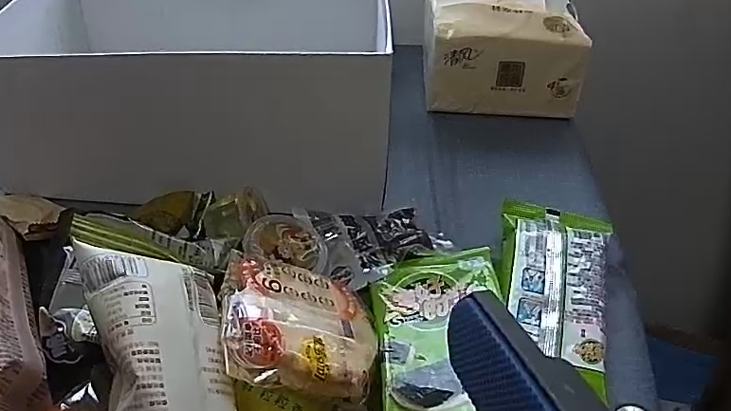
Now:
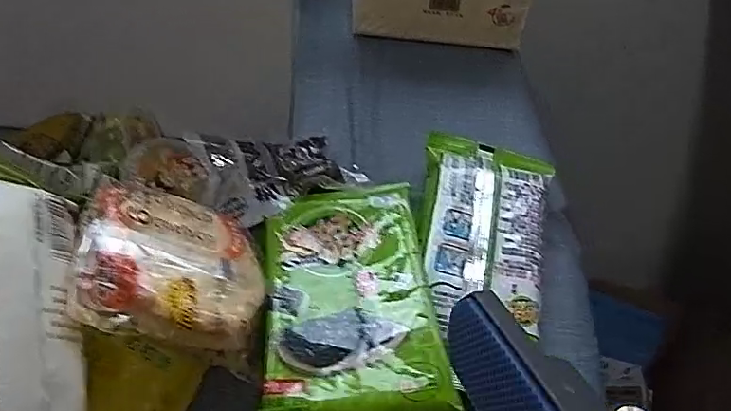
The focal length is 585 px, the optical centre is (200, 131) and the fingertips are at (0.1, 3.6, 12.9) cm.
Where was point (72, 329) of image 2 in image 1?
[226, 385]
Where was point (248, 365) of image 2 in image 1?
[367, 409]
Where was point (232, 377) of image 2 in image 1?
out of view
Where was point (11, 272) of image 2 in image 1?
[174, 338]
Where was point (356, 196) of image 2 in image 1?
[446, 261]
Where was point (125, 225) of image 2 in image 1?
[262, 294]
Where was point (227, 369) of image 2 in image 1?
out of view
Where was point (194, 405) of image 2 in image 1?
out of view
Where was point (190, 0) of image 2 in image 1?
[299, 91]
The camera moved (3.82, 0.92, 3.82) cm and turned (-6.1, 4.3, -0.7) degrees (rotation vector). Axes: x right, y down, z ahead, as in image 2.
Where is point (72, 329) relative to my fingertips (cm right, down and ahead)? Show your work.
In image 1: (226, 385)
Lens distortion: too large to triangulate
Depth ≈ 19.7 cm
Right of the camera ≈ -4.6 cm
Down from the camera ≈ 7.1 cm
Offset = (right, down, depth) − fingertips = (-4.6, 7.1, 19.7) − (0.1, 3.6, 12.9) = (-4.7, 3.5, 6.8) cm
Would the fingertips close on that exact spot? no
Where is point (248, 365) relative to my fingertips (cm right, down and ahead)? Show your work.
In image 1: (367, 409)
Lens distortion: too large to triangulate
Depth ≈ 22.2 cm
Right of the camera ≈ 2.0 cm
Down from the camera ≈ 9.4 cm
Offset = (right, down, depth) − fingertips = (2.0, 9.4, 22.2) − (0.1, 3.6, 12.9) = (1.9, 5.8, 9.3) cm
Would the fingertips close on that exact spot? no
